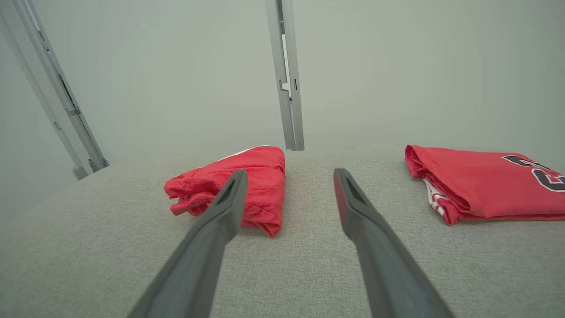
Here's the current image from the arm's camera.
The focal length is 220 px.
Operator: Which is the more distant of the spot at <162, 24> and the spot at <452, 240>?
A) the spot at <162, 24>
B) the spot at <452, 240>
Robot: A
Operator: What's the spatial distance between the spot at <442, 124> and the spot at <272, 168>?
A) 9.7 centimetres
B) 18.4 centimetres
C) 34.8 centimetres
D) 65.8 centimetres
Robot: D
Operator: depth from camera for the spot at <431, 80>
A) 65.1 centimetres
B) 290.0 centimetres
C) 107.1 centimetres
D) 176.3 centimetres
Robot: A
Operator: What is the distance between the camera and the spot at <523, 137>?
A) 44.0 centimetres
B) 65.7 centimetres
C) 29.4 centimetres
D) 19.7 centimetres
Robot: B
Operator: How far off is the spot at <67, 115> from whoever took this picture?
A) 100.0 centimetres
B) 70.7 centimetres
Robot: A
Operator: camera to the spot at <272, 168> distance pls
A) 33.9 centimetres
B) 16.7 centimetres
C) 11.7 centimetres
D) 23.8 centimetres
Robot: A
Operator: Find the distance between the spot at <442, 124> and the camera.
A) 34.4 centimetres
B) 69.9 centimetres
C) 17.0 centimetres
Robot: B
